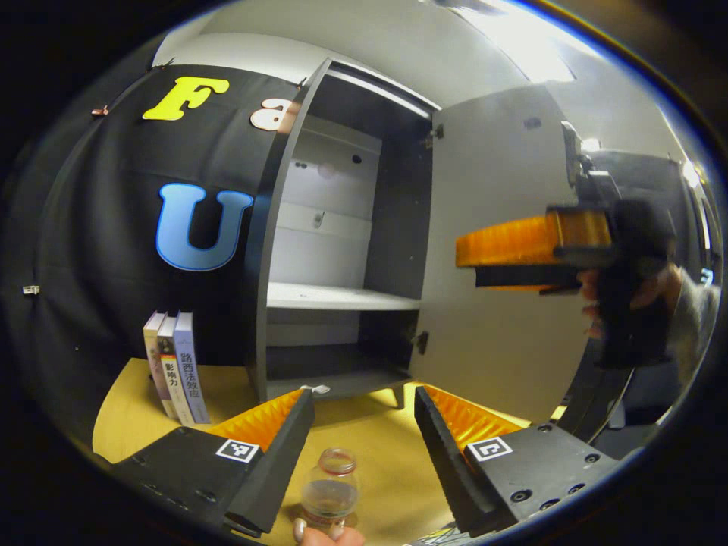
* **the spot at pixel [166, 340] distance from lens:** 289 millimeters.
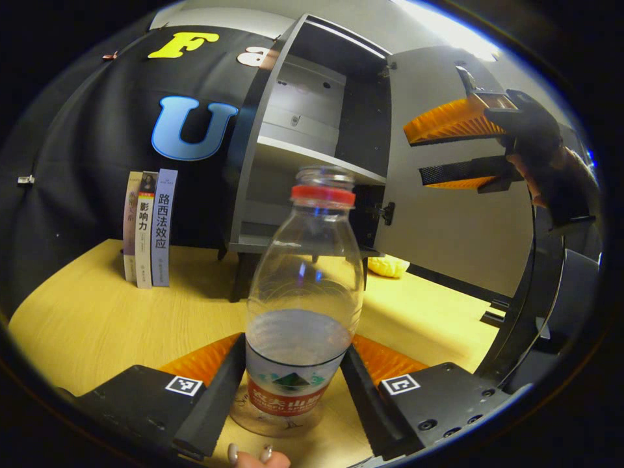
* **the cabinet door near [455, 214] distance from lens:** 342 millimeters.
